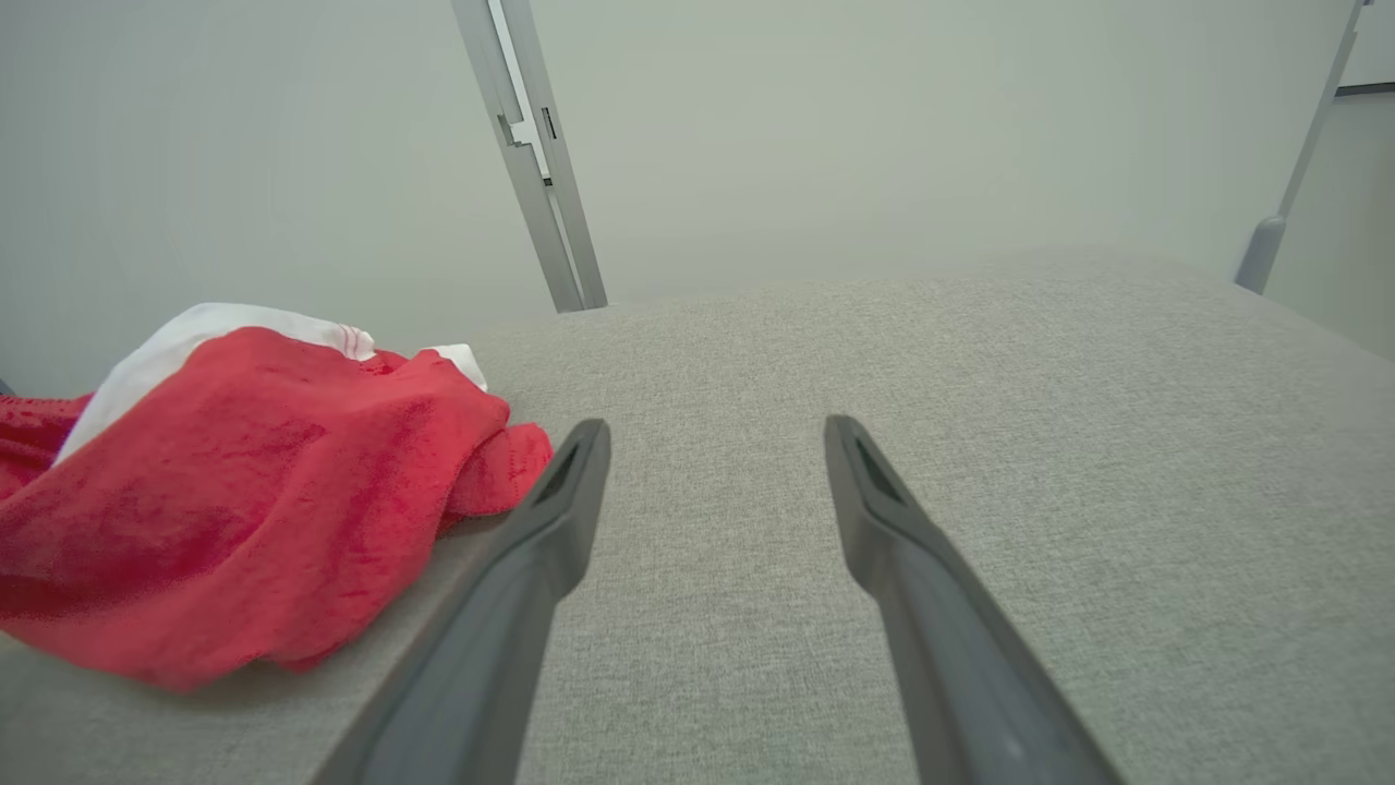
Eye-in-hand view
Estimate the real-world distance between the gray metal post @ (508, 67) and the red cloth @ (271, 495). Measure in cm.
about 59.5cm
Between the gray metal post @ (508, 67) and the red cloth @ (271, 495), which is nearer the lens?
the red cloth
